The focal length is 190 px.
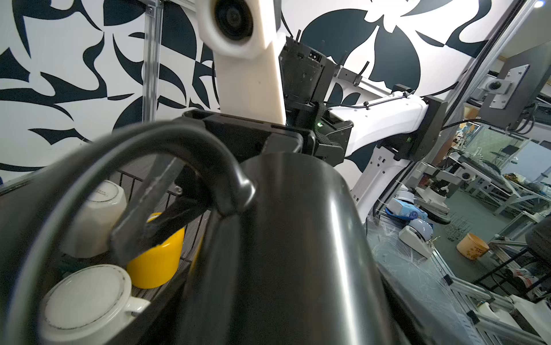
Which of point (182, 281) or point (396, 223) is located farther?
point (396, 223)

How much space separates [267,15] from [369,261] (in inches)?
4.30

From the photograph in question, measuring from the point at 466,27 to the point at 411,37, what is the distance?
0.503 feet

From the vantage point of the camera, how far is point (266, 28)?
9.5 cm

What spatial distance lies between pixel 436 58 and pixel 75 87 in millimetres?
1046

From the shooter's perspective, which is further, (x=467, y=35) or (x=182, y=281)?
(x=467, y=35)

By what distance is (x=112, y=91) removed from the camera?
0.608m

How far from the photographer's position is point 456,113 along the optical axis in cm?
63.3

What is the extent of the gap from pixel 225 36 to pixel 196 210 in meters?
0.101

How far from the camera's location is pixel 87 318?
218 millimetres

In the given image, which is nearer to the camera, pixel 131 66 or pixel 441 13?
pixel 441 13

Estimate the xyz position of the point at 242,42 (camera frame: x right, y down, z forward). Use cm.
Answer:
(-2.0, -5.8, 9.7)

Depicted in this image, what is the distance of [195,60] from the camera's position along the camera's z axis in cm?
69.1

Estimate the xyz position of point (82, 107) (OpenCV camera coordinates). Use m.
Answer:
(-0.562, -0.150, 0.536)

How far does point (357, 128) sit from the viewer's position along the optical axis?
26.7cm

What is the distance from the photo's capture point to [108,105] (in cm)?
61.0

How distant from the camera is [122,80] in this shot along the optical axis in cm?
62.5
